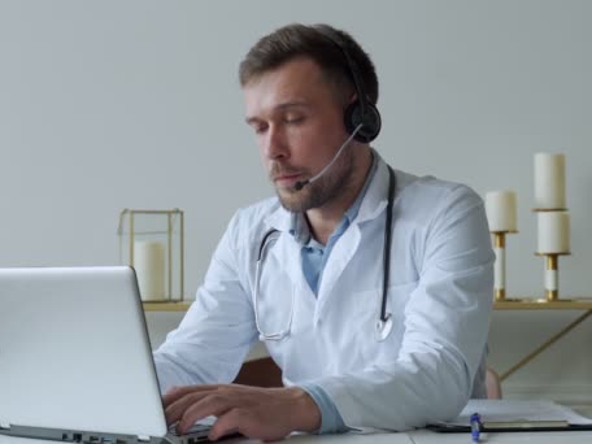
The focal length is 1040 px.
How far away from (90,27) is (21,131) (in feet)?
1.24

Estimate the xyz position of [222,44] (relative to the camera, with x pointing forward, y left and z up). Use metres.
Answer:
(3.13, 0.22, 0.53)

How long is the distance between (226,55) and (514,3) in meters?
0.88

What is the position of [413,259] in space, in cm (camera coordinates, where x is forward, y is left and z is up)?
(183, -21, -6)

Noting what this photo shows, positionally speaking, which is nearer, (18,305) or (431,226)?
(18,305)

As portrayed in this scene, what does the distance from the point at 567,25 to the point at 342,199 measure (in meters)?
1.48

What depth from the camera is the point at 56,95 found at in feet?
10.2

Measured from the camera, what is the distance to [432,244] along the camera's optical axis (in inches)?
69.0

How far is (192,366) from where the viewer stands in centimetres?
184

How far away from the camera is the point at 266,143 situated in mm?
1842

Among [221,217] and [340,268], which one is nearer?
[340,268]

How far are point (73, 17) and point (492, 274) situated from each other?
73.4 inches

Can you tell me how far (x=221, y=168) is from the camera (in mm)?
3111

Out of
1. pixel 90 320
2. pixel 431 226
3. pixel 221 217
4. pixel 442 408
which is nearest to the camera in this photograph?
pixel 90 320

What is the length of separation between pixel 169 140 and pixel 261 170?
0.29 metres

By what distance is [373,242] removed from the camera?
1891mm

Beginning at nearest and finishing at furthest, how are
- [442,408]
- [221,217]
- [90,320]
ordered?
[90,320]
[442,408]
[221,217]

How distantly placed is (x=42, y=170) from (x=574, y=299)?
160 cm

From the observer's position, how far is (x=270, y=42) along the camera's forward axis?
1898 mm

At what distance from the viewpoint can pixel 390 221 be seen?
6.12 ft

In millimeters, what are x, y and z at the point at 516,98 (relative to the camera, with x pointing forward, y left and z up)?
(3130, -658, 371)

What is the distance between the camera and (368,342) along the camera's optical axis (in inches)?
72.5

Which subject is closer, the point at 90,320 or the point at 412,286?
the point at 90,320
